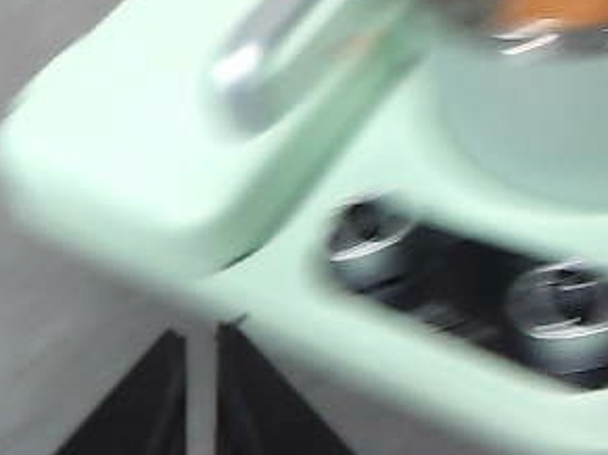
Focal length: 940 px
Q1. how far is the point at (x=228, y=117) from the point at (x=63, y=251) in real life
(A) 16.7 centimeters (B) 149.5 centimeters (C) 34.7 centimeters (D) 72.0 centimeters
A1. A

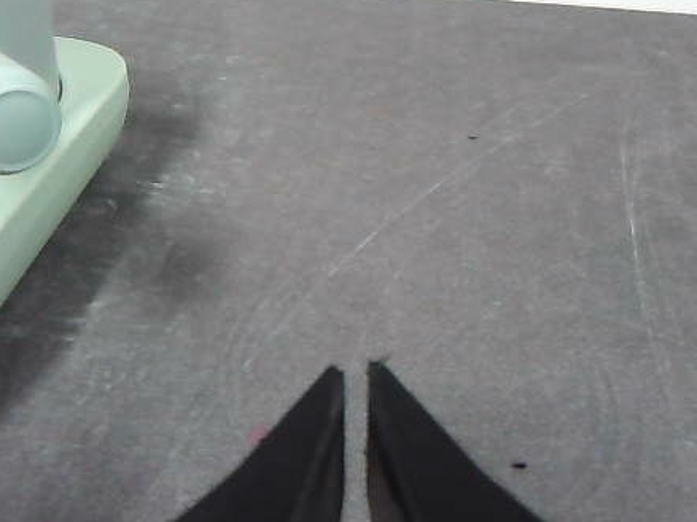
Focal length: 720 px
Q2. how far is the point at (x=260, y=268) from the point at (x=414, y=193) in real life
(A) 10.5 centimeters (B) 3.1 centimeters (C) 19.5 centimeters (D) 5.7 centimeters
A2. A

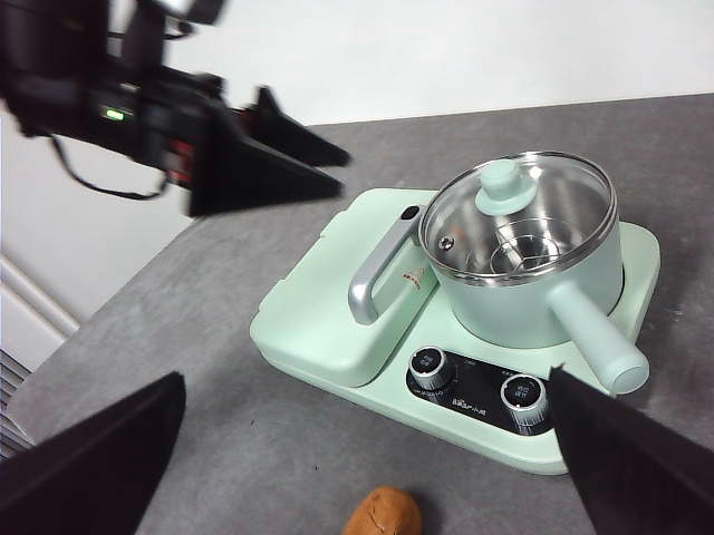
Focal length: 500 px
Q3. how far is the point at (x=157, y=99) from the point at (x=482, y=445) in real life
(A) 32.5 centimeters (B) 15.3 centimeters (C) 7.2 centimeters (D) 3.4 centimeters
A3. A

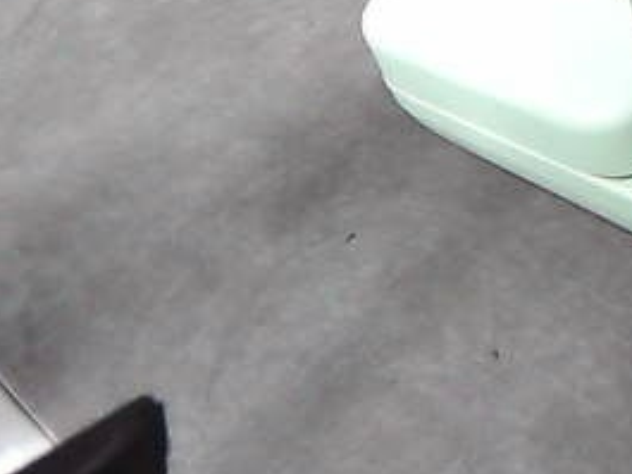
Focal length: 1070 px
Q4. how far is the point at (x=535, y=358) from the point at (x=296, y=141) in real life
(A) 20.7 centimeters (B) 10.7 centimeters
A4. A

